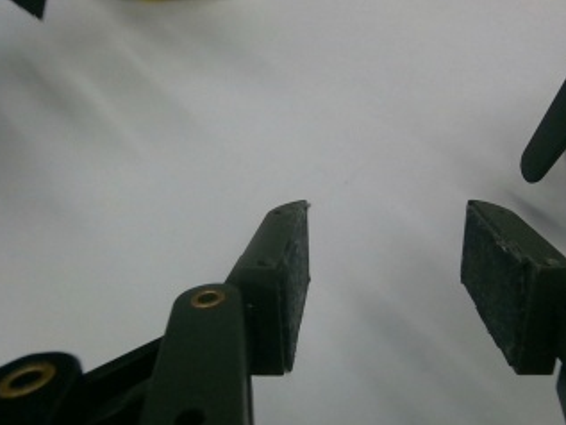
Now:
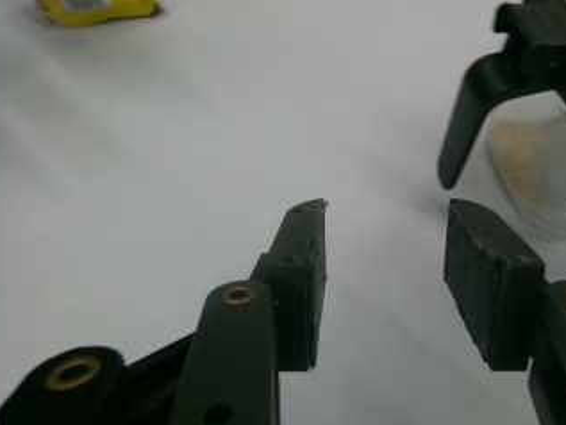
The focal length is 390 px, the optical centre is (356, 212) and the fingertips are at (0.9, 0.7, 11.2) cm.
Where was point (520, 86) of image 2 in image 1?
out of view
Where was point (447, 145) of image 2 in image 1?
[537, 137]
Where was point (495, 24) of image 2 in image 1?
out of view
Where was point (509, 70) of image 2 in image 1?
out of view
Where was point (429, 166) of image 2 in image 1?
[512, 159]
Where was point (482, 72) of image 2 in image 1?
out of view
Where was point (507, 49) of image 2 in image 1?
out of view
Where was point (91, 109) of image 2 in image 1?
[162, 82]
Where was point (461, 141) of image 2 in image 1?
[562, 133]
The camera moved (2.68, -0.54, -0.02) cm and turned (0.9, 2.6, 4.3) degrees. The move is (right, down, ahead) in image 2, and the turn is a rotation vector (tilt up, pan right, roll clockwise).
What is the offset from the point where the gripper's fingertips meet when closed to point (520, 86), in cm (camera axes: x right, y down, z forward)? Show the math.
Same point in image 1: out of view, so can't triangulate
Depth ≈ 12.3 cm
Right of the camera = (x − centre x) × depth / focal length = (520 − 356) × 12.3 / 390 = 5.2 cm
Down from the camera = (y − centre y) × depth / focal length = (86 − 212) × 12.3 / 390 = -4.0 cm
From the fingertips = (right, down, depth) − fingertips = (5.2, -4.0, 12.3) − (0.9, 0.7, 11.2) = (4.3, -4.7, 1.1) cm
Is that point where the fingertips would close? no
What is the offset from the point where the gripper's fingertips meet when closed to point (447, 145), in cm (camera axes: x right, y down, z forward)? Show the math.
Same point in image 1: (537, 137)
Lens distortion: small
Without the rotation = (537, 137) rotated by (-0.9, -2.6, -4.3) degrees = (510, 132)
Disparity in x = 510 − 447 = 63 px
Pixels from centre = 510 − 356 = 154 px
Depth = (focal length × move right − pixels from centre × move ahead) / disparity = (390 × 2.68 − 154 × (-0.02)) / 63 = (1045.2 − (-3.08)) / 63 = 1048.28 / 63 = 16.6 cm
Right of the camera = (x − centre x) × depth / focal length = (447 − 356) × 16.6 / 390 = 3.9 cm
Down from the camera = (y − centre y) × depth / focal length = (145 − 212) × 16.6 / 390 = -2.9 cm
From the fingertips = (right, down, depth) − fingertips = (3.9, -2.9, 16.6) − (0.9, 0.7, 11.2) = (3.0, -3.6, 5.4) cm
Is that point where the fingertips would close? no
